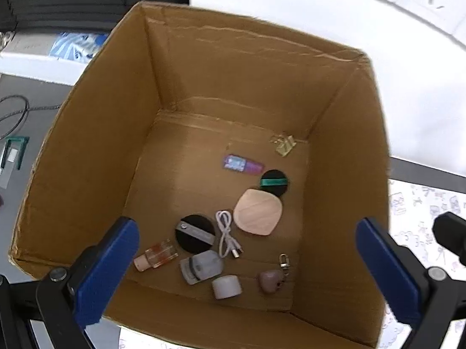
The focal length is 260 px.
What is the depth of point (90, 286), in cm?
6.6
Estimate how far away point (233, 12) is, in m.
0.26
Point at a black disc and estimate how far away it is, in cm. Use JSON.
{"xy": [195, 233], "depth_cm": 32.3}
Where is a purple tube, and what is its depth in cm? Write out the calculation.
Location: (243, 164)
Opposite edges: (223, 159), (262, 171)
Apparent size = √((262 - 223)² + (171 - 159)²) = 41 px
Real size ≈ 5.8 cm
Depth = focal length × real size / apparent size = 260 × 5.8 / 41 = 36.8 cm
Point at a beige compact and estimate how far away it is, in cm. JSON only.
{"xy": [258, 212], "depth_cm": 34.5}
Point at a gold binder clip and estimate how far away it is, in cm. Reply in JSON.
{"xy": [283, 144], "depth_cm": 40.9}
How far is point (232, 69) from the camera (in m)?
0.32
